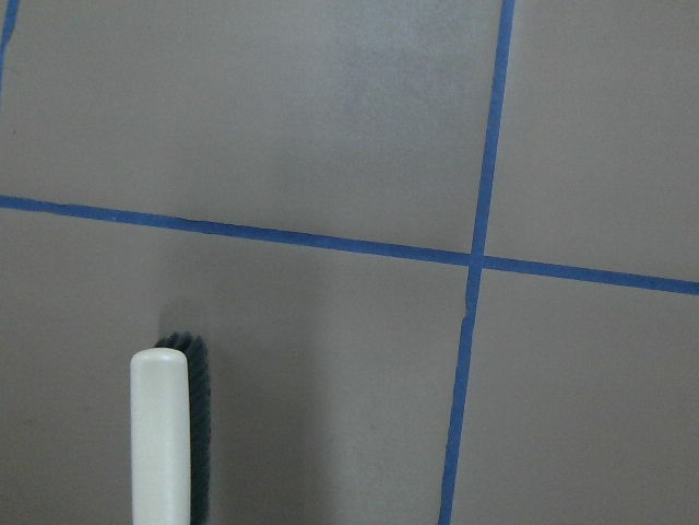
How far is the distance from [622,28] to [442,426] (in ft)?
1.13

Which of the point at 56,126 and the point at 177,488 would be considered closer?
the point at 177,488

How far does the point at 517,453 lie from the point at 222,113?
1.159 feet

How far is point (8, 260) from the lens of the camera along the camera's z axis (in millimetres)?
404

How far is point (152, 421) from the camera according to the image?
34.3 centimetres

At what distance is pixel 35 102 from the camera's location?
0.41m

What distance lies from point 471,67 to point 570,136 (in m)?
0.10

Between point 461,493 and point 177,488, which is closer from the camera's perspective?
point 177,488

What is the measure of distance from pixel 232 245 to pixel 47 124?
0.592ft

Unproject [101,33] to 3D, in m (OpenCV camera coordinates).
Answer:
(-0.203, -0.185, 0.409)

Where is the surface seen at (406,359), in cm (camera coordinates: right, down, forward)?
(4.4, 7.7, 39.4)

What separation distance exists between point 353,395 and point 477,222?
0.547 ft

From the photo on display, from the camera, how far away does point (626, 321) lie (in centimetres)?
39.2

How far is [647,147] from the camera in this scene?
0.40 metres

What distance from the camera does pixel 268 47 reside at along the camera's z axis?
40.6 centimetres

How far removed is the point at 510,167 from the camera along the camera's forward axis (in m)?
0.40

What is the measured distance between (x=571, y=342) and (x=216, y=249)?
0.29 m

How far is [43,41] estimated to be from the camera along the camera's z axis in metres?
0.41

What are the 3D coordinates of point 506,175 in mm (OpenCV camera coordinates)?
(122, -67, 398)

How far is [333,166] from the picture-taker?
0.40 m
